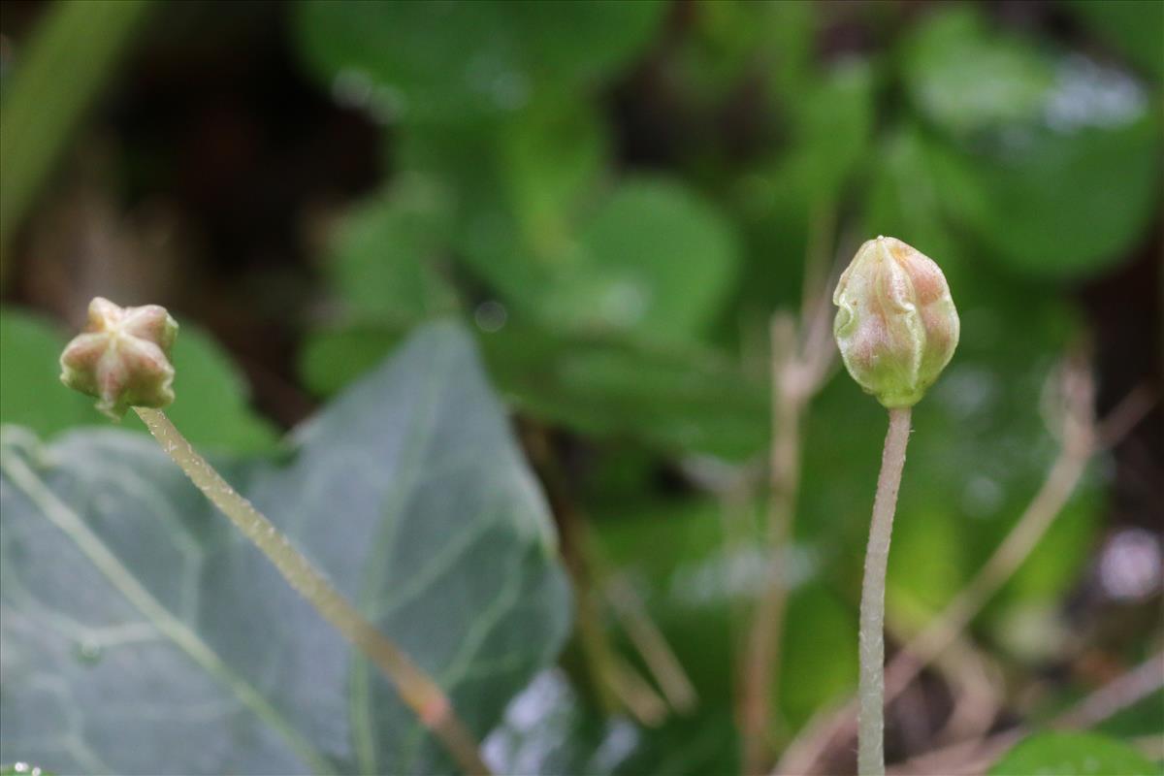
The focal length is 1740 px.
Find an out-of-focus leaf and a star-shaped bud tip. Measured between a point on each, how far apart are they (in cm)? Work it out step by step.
Out-of-focus leaf: pixel (588, 385), depth ≈ 13.1 cm
Star-shaped bud tip: pixel (122, 357), depth ≈ 7.8 cm
Gap in the image plane ≈ 2.1 cm
Depth gap = 13.1 − 7.8 = 5.3 cm
Total distance = √(gap in the image plane² + depth gap²) = √(2.1² + 5.3²) = 5.7 cm
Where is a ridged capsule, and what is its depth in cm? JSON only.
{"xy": [894, 321], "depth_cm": 7.9}
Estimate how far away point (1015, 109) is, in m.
0.166
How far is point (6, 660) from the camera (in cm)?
9.3
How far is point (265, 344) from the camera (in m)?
0.178
